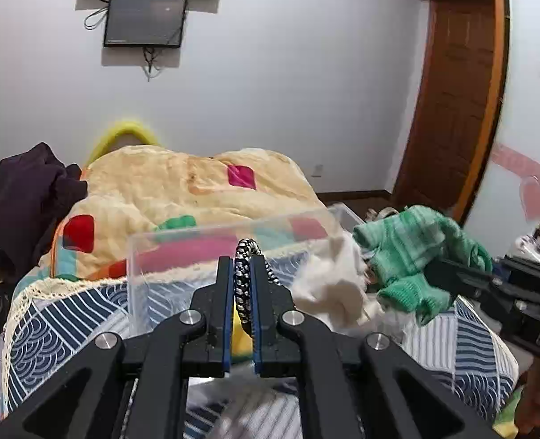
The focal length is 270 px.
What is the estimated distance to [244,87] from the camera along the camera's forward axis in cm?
142.1

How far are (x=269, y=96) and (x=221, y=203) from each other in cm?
112.0

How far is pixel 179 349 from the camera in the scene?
2.68 inches

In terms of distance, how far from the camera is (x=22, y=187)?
41.7 centimetres

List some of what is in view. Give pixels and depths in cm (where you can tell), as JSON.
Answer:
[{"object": "white cloth", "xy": [332, 286], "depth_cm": 20.3}, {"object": "beige blanket", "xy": [176, 184], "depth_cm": 66.6}, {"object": "yellow sponge", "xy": [240, 337]}, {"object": "bin", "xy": [198, 237], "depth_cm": 27.3}, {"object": "wooden door", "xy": [461, 98], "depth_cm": 155.5}]

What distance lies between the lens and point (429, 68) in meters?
1.738

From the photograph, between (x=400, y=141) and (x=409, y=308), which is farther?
(x=400, y=141)

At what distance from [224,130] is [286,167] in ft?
2.567

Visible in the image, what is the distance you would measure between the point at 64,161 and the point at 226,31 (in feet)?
3.788

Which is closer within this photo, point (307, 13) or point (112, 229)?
point (112, 229)

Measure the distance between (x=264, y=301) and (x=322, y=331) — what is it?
2.3cm

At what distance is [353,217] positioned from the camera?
31.9cm

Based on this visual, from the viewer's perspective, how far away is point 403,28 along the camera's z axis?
1624 millimetres

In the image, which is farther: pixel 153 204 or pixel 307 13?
pixel 307 13

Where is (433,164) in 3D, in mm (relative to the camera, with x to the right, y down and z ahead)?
(1343, -414, 1915)

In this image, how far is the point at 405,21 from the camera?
5.233 feet

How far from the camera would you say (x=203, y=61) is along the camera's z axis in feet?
4.067

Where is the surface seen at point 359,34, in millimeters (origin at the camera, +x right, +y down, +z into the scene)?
(661, -1264, 1512)
